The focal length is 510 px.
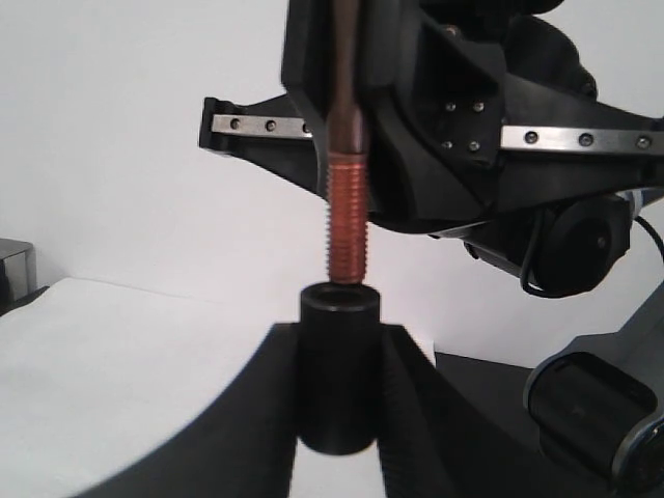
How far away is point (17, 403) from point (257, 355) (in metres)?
0.537

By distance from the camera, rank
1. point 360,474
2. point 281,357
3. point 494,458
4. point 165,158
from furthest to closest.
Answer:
1. point 165,158
2. point 360,474
3. point 281,357
4. point 494,458

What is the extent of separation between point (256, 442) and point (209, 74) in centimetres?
61.5

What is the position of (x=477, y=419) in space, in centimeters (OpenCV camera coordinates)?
(2.2, 2.9, 7.8)

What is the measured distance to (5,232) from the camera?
74.3cm

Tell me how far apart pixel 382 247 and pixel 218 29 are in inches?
13.49

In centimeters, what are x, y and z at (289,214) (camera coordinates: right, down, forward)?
(-5.6, -1.7, 66.9)

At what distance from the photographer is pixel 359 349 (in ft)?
0.336

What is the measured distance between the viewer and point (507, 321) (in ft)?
2.300

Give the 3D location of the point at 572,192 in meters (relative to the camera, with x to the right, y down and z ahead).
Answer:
(0.076, -0.011, 0.165)

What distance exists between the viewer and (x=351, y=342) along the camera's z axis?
10.2cm

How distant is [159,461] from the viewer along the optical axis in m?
0.066

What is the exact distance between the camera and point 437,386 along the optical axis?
8.8 cm

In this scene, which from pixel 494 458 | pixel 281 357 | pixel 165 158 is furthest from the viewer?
pixel 165 158

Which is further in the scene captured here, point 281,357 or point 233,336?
point 233,336

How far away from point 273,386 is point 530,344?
692 mm

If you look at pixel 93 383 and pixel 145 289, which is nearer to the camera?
pixel 93 383

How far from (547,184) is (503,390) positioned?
1.914ft

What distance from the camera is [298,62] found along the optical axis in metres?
0.098

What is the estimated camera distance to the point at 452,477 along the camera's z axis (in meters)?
0.062

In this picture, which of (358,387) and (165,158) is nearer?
(358,387)

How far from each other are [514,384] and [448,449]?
69.1 cm

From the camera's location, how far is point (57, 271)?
0.752 meters
